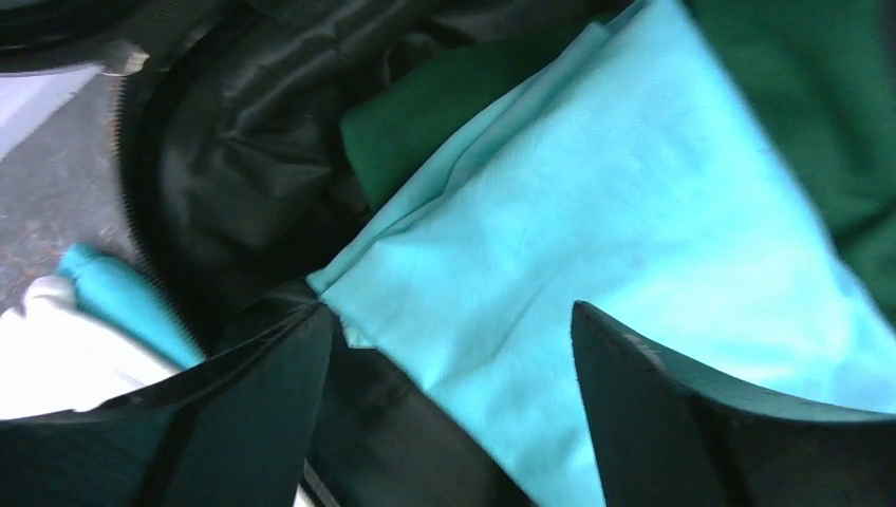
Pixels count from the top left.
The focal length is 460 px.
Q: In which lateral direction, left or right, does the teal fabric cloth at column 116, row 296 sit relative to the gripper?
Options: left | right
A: left
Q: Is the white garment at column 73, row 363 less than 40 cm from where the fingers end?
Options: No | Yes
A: Yes
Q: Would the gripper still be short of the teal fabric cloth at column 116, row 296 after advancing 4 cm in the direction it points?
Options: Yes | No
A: Yes
